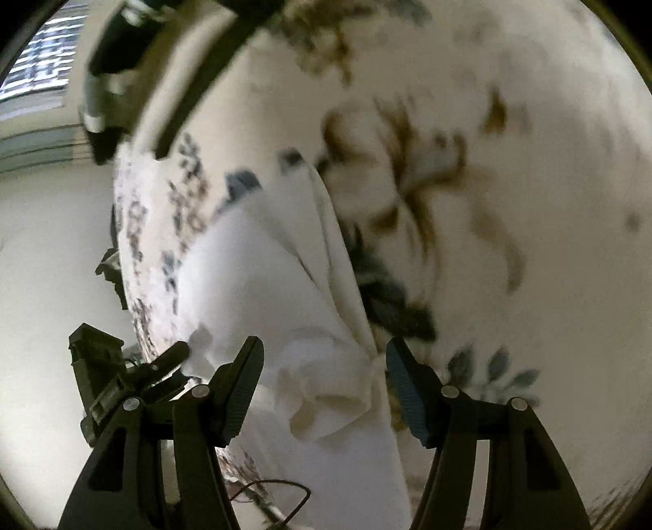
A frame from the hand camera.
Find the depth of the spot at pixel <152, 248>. 41.7 cm
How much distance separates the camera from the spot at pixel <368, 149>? 14.6 cm
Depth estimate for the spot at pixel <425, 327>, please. 14.2 cm
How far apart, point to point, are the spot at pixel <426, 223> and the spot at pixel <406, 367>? 8.4 cm
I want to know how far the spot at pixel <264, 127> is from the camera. 19.5 cm
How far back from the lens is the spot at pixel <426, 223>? 13.3 cm
